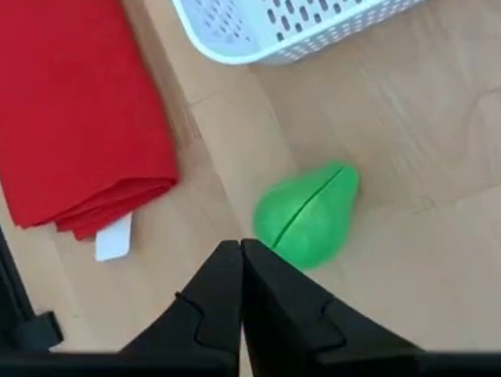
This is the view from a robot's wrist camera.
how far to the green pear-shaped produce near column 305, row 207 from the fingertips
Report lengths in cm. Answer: 12.1 centimeters
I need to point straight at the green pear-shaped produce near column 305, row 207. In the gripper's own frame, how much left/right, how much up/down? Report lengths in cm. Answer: 4.4 centimeters to the right; 3.5 centimeters down
